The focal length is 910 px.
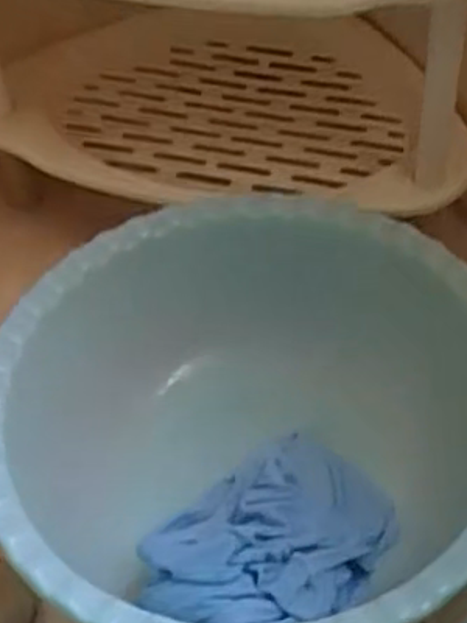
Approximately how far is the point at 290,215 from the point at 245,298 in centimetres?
7.7

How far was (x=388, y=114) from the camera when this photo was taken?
2.903 feet

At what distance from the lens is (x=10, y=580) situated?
651mm

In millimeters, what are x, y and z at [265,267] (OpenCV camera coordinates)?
(26, -36, 737)

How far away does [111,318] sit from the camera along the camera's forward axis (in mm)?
727

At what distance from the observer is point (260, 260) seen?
0.736 meters

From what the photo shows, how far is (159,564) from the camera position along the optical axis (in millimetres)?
585

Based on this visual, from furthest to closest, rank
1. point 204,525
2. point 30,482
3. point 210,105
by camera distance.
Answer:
1. point 210,105
2. point 30,482
3. point 204,525

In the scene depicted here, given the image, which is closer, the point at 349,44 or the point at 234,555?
the point at 234,555

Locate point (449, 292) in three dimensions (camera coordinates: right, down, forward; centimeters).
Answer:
(16.3, -1.5, 68.0)

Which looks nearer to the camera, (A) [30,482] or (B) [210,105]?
(A) [30,482]

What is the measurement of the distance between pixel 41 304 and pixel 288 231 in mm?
201

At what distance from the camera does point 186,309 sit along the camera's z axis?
2.449 feet

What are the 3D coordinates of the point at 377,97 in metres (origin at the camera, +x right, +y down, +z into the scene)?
(0.145, -0.216, 0.912)

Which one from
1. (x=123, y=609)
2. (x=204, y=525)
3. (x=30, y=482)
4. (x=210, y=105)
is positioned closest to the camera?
(x=123, y=609)

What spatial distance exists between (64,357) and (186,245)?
13.0 cm

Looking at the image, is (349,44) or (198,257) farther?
(349,44)

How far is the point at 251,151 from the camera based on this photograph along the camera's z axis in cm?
86.1

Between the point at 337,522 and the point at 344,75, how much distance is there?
50.8 centimetres

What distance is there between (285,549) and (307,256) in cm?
24.5

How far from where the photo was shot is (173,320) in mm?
746

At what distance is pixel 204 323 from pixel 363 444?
16.4cm

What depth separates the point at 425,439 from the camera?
716 millimetres
